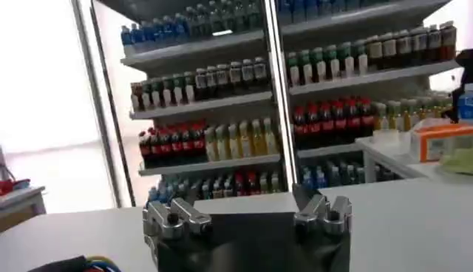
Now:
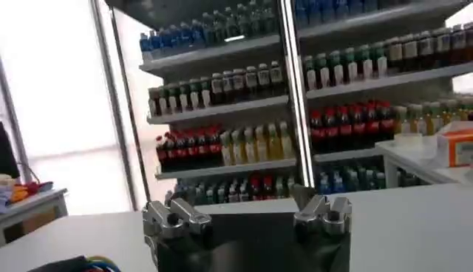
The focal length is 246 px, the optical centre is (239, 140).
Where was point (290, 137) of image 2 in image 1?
[274, 132]
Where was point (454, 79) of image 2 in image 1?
[430, 77]
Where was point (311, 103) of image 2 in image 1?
[294, 99]
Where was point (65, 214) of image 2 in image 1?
[43, 212]
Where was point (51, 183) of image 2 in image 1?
[28, 181]
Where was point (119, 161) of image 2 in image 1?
[101, 157]
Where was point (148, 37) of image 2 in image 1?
[130, 30]
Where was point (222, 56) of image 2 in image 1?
[206, 51]
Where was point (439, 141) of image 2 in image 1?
[412, 137]
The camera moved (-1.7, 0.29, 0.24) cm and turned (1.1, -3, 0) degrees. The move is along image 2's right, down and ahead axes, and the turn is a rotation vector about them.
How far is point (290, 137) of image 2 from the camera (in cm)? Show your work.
Match in image 1: (274, 132)
Lens distortion: small
With the camera's turn undone = (274, 132) rotated by (-1.1, 3, 0) degrees = (287, 137)
Parallax in x = 287 - 290 = -3 px, too small to triangulate
Depth ≈ 140.5 cm
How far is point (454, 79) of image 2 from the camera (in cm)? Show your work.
Match in image 1: (430, 77)
Lens distortion: small
With the camera's turn undone = (430, 77) rotated by (-1.1, 3, 0) degrees = (451, 79)
Parallax in x = 451 - 454 = -3 px, too small to triangulate
Depth ≈ 148.6 cm
